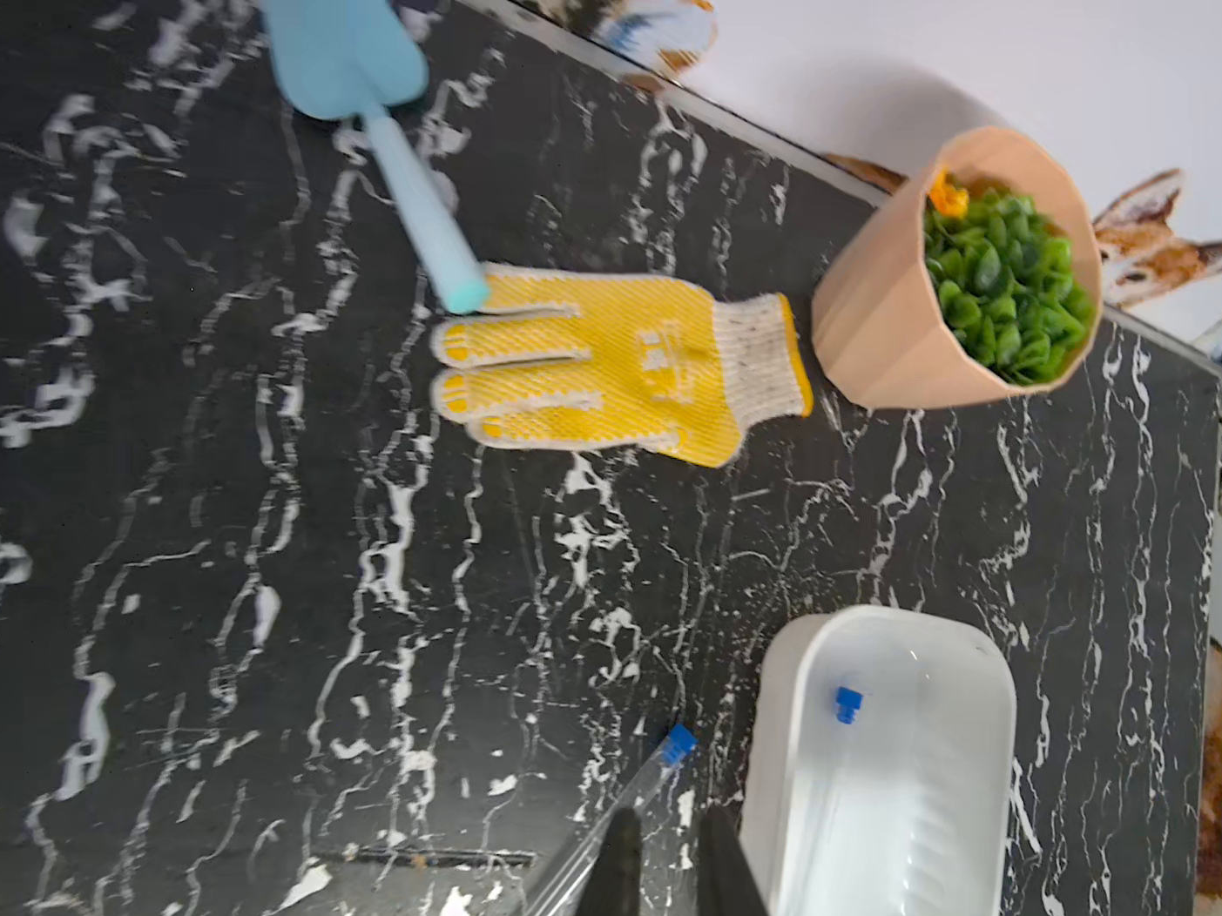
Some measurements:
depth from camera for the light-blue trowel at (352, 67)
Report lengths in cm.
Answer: 30.4
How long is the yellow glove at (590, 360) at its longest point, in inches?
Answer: 9.1
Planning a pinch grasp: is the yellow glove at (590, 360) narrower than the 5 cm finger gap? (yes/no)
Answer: No
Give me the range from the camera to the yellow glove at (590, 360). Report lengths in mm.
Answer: 338
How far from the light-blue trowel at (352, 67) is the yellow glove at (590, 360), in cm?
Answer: 18.3
